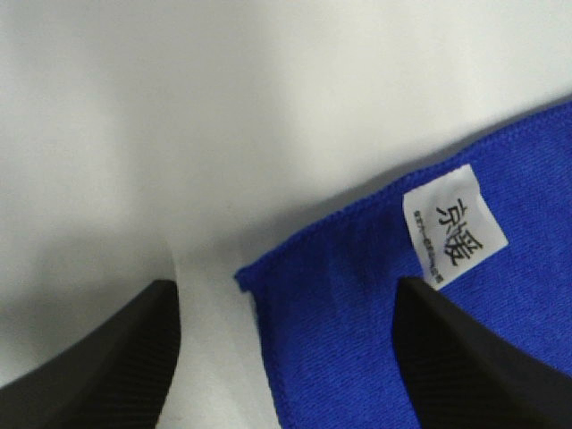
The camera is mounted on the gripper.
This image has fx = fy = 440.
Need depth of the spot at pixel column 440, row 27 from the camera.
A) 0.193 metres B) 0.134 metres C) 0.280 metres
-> B
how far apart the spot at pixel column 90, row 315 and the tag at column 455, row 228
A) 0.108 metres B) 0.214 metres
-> A
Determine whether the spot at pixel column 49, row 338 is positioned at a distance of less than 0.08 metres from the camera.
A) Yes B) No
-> B
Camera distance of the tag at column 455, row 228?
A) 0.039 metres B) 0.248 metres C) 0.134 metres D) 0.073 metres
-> C
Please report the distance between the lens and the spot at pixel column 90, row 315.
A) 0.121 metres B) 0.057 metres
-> A
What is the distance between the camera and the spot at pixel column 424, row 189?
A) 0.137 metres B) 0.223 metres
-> A
